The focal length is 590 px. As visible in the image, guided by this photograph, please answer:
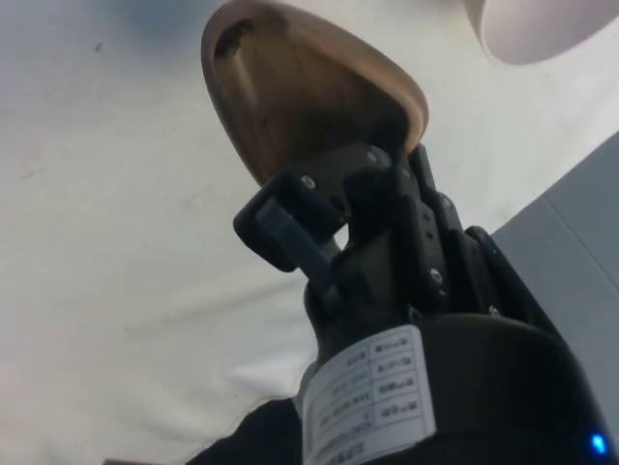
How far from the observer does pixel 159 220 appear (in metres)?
0.39

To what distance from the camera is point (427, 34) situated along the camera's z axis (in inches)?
13.96

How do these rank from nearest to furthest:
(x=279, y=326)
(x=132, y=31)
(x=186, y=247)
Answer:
(x=132, y=31) → (x=186, y=247) → (x=279, y=326)

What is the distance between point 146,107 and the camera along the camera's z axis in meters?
0.31

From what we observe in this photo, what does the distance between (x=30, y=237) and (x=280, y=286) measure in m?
0.24

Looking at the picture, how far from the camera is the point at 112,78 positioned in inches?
11.17

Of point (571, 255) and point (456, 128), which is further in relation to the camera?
point (571, 255)

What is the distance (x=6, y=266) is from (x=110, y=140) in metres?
0.11

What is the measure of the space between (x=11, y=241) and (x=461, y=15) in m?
0.30

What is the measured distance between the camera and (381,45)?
345 millimetres

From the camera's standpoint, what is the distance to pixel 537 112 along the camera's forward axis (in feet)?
1.61

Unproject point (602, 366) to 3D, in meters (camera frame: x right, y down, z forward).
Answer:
(0.519, 0.220, 1.062)

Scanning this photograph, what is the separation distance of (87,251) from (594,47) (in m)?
0.40

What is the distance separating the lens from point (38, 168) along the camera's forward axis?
308mm

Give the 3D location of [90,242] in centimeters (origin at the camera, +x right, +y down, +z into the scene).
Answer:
(-14.0, 0.0, 37.6)

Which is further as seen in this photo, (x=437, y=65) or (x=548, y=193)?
(x=548, y=193)

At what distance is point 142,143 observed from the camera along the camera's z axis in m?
0.33

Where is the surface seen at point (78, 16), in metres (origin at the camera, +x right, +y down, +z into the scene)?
(-0.099, -0.096, 0.252)

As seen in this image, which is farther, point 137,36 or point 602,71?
point 602,71

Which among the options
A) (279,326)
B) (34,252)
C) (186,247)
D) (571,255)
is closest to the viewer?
(34,252)

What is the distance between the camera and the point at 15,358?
0.45 meters

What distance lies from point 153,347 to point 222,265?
0.393 ft

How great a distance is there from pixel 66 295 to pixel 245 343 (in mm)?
238
